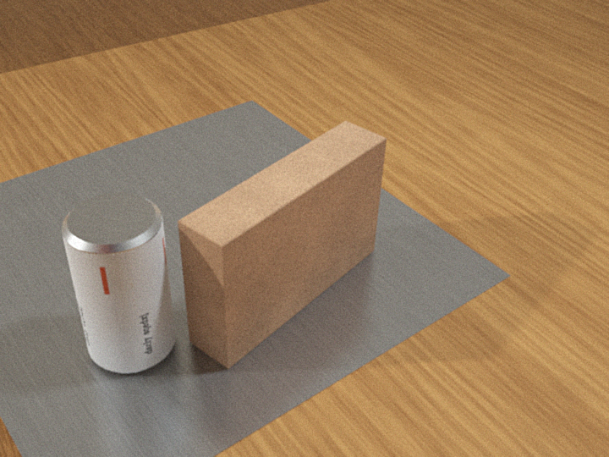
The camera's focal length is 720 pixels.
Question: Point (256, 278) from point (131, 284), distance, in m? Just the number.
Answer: 0.09

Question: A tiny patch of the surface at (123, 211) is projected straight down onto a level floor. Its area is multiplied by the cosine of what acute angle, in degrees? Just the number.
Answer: 0

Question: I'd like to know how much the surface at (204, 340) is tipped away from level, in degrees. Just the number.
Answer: 90

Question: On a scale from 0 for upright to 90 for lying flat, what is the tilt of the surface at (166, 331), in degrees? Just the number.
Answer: 0

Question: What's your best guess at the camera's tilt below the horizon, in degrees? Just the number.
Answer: 38

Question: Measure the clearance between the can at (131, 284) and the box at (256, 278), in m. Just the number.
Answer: 0.01

